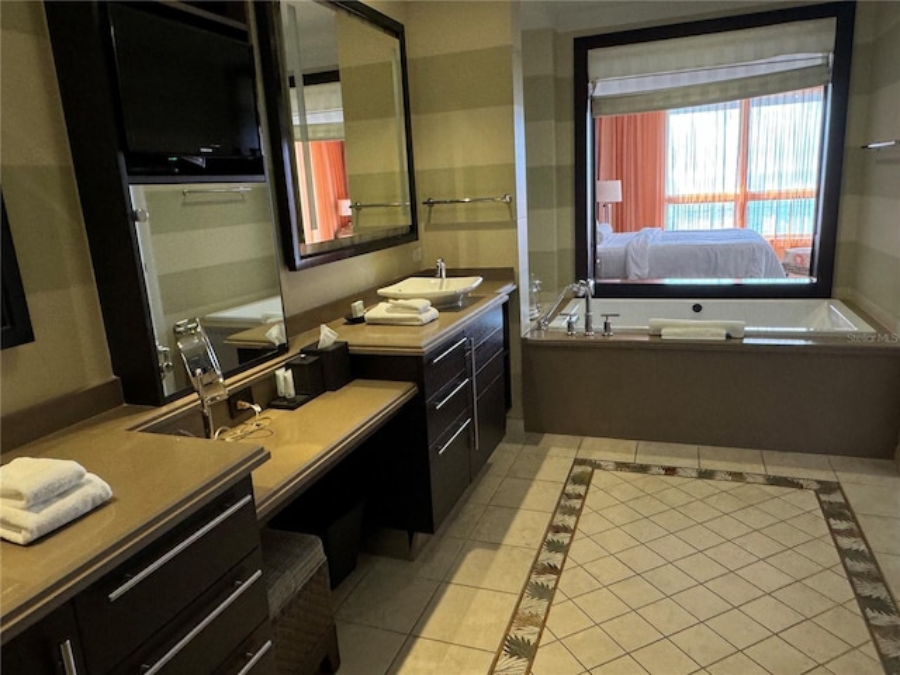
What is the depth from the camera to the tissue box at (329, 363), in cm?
217.6
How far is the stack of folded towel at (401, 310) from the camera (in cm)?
246.5
